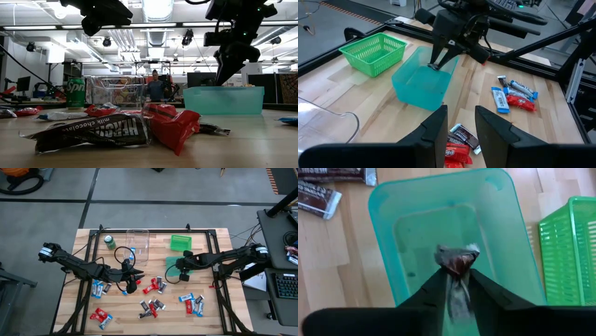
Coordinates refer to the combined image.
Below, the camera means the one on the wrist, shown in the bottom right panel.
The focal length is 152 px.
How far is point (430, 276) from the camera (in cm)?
17.7
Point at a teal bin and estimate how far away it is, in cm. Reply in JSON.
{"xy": [451, 219], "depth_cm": 18.9}
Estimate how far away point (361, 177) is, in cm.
16.2
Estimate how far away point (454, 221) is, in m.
0.190
